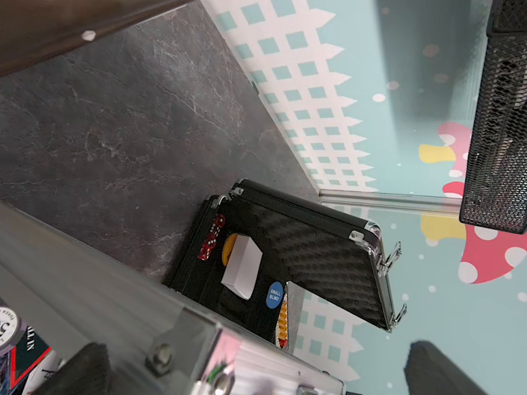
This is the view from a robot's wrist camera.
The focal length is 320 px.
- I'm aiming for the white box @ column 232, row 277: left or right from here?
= left
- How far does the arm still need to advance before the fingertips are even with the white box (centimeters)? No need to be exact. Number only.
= 25
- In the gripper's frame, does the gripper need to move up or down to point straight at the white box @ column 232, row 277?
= down
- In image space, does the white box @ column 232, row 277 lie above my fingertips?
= yes
